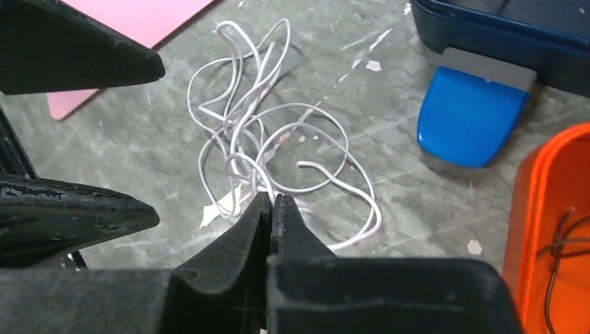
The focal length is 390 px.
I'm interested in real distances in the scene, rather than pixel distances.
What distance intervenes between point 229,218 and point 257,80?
92 millimetres

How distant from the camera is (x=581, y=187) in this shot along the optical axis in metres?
0.18

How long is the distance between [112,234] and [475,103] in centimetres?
16.4

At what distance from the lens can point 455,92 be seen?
18.8 cm

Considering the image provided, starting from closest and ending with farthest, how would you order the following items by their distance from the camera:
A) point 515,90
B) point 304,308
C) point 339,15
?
point 304,308 < point 515,90 < point 339,15

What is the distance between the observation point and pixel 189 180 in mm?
271

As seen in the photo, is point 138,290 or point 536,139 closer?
point 138,290

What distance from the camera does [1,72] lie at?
0.15 metres

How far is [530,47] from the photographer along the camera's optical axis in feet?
0.51

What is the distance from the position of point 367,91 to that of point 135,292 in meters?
0.21

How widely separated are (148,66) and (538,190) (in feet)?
0.52

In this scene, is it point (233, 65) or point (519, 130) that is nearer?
point (519, 130)

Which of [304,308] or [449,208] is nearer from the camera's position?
[304,308]

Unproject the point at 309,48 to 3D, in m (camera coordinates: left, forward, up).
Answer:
(-0.009, 0.242, 0.074)

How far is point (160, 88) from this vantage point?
28.6cm

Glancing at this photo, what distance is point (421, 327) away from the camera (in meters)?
0.03

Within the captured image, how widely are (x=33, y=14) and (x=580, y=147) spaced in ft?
0.77

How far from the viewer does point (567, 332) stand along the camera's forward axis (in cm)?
18.0

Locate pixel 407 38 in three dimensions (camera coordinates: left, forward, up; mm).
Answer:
(-63, 219, 73)

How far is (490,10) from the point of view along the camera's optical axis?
20.1 cm

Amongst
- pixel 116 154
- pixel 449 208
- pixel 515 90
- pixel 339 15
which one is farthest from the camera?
pixel 116 154

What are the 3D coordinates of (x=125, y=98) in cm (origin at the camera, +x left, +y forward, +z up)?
(13.1, 29.9, 5.3)
